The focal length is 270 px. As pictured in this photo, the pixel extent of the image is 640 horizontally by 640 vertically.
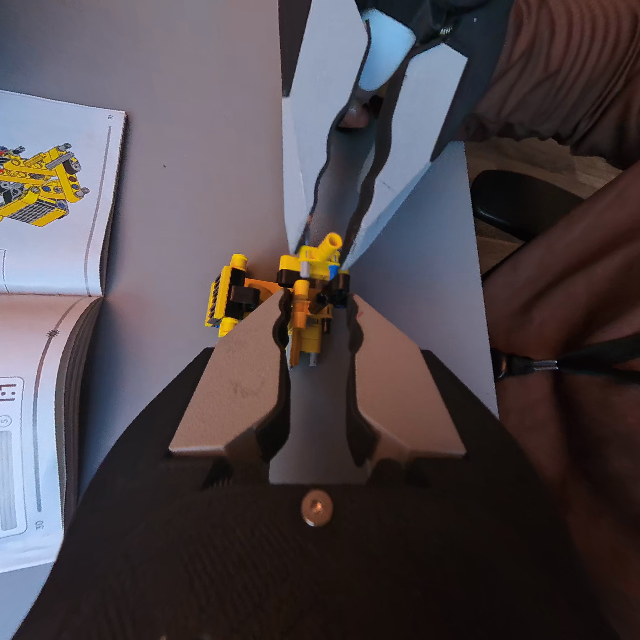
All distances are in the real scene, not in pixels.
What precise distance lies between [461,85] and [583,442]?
0.230 meters

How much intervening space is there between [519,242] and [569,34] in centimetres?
113.1

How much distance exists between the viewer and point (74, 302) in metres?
0.132

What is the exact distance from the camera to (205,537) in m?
0.046

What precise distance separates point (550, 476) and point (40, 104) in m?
0.407

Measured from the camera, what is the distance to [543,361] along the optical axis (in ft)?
0.691

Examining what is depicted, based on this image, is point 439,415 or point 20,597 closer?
point 439,415

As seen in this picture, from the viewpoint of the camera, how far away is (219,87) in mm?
192

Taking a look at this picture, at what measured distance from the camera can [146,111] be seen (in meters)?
0.173

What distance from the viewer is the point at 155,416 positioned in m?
0.070

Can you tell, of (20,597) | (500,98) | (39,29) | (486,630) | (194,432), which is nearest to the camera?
(486,630)

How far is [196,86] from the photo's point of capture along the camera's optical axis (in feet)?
0.615

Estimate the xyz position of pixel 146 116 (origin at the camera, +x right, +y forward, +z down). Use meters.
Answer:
(-0.112, 0.173, -0.131)

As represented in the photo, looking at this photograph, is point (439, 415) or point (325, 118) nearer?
point (439, 415)

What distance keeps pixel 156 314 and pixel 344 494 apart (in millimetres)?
142

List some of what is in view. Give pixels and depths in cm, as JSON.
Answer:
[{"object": "grey table", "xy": [194, 138], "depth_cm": 17.9}, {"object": "open instruction booklet", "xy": [52, 215], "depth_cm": 14.2}, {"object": "black chair", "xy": [519, 204], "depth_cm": 32.9}]

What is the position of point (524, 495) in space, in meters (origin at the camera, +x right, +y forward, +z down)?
(0.042, 0.055, 0.036)

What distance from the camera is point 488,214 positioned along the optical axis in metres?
0.325
